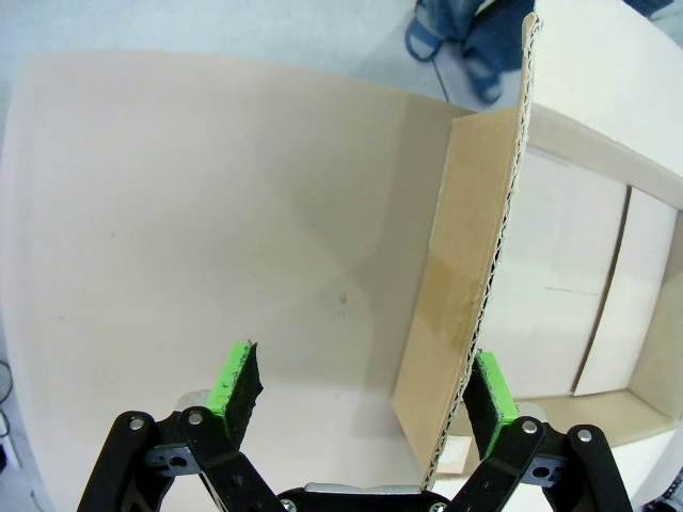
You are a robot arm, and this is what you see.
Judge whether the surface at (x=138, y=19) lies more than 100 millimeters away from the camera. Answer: Yes.
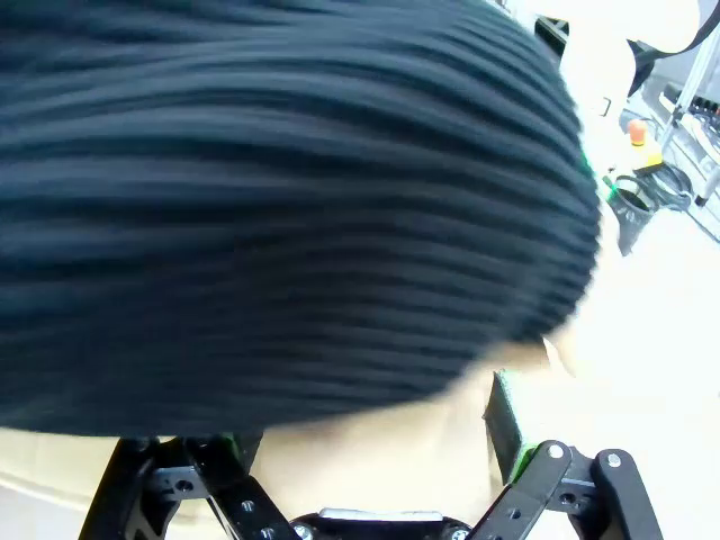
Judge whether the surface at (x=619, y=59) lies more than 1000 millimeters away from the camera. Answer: No.
